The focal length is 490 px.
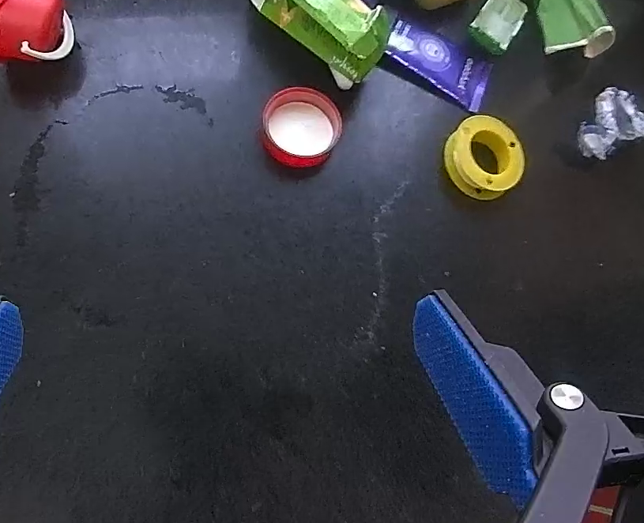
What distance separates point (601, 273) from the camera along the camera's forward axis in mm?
340

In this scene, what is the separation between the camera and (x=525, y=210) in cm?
33.6

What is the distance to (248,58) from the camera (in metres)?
0.320

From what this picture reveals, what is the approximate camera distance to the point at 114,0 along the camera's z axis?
31.0 centimetres

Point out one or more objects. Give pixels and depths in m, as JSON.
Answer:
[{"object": "small red bucket", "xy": [23, 26], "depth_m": 0.242}, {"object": "yellow tape spool", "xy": [482, 156], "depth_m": 0.337}, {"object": "purple wrapper", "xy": [440, 55], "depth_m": 0.341}, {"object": "red lid", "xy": [301, 126], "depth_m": 0.309}, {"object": "green carton", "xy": [318, 13], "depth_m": 0.273}, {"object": "black countertop", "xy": [178, 250], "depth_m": 0.282}]

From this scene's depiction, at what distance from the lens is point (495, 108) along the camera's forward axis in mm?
352

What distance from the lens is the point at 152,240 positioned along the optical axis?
28.0 cm

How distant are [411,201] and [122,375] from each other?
0.211m

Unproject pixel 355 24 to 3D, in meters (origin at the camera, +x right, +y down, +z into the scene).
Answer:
(0.026, -0.142, 0.271)

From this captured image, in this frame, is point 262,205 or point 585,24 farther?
point 585,24

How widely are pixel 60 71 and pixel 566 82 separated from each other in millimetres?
422

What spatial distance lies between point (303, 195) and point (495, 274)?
0.143 metres

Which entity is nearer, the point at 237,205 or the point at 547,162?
the point at 237,205

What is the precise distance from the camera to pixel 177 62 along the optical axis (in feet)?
1.012

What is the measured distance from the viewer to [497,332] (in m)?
0.312

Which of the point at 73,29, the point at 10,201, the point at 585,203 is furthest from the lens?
the point at 585,203

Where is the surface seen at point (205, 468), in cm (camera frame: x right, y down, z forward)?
(-6.0, 12.3, 25.9)
